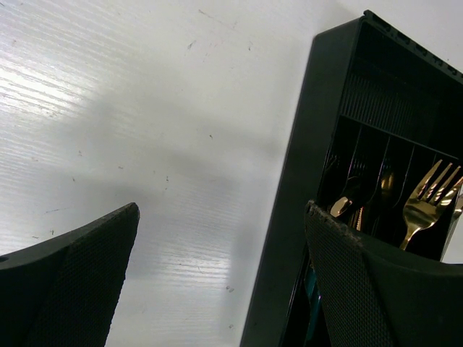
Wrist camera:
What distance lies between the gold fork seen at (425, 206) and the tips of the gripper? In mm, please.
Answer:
280
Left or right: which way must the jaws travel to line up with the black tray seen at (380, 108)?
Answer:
right
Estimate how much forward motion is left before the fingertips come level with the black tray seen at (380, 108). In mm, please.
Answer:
170
